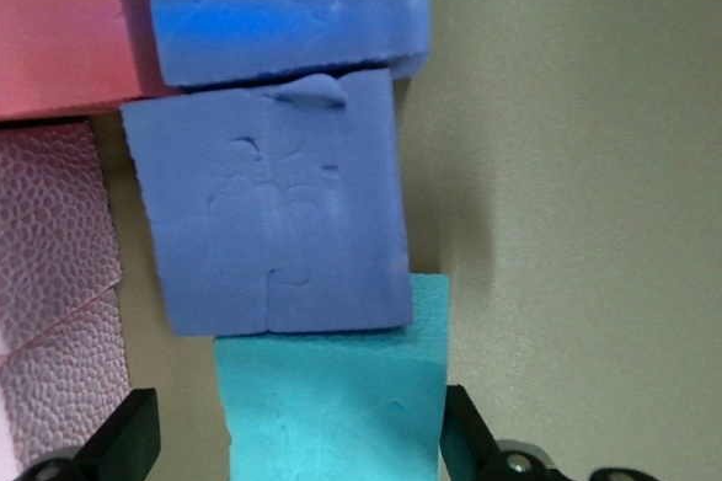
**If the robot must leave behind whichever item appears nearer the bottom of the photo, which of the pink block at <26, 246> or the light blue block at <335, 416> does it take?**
the pink block

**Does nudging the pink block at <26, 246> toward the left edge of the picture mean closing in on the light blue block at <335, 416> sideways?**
no

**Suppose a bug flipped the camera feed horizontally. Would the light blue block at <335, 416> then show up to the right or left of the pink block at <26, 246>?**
left

